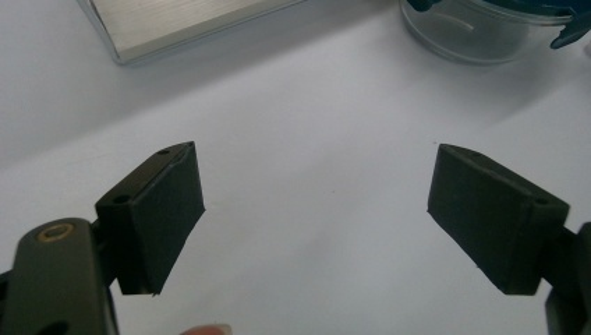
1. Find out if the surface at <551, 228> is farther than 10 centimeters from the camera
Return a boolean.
False
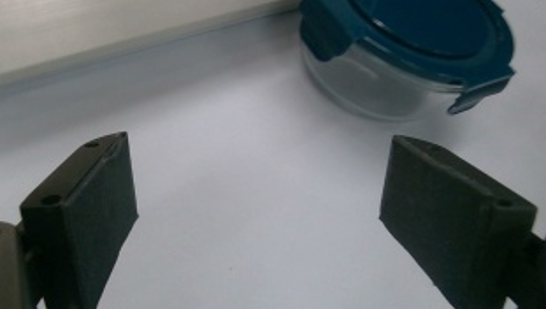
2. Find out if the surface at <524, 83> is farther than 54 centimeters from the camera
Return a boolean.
False
